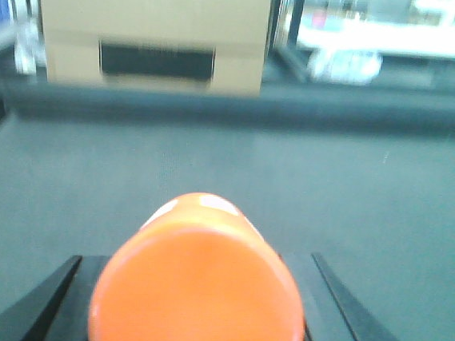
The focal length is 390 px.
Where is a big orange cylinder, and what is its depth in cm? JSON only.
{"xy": [196, 299], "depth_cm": 8.1}
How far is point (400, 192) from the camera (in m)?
0.702
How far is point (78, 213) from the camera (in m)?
0.598
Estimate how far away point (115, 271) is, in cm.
8.2
